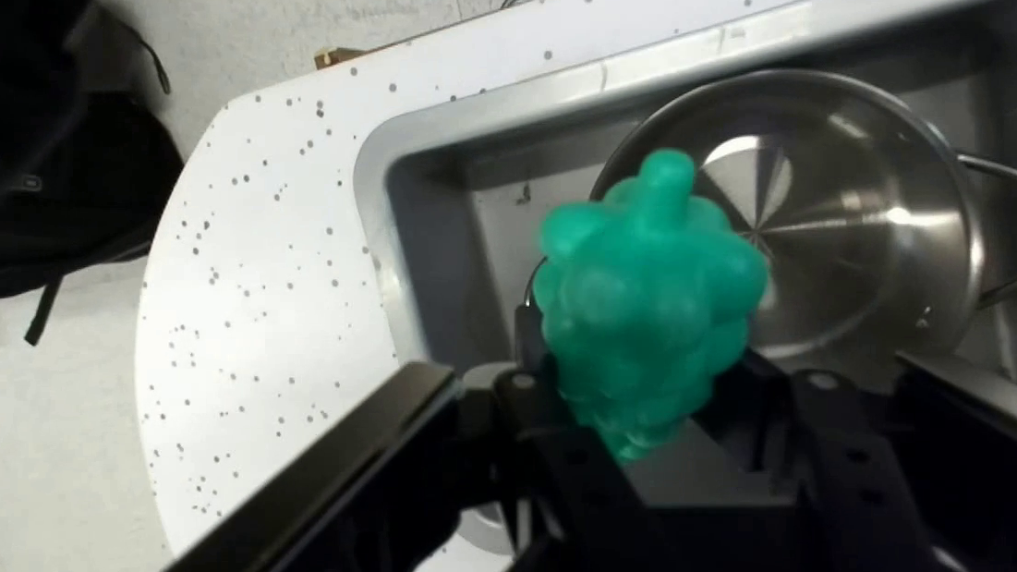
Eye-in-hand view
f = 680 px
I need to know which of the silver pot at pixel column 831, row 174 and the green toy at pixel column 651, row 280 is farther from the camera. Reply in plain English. Between the silver pot at pixel column 831, row 174 and the green toy at pixel column 651, row 280, the object deeper in the scene is the silver pot.
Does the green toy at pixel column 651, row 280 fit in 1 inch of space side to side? no
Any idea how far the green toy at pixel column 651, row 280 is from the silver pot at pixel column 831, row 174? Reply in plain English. The green toy at pixel column 651, row 280 and the silver pot at pixel column 831, row 174 are 17.3 centimetres apart.
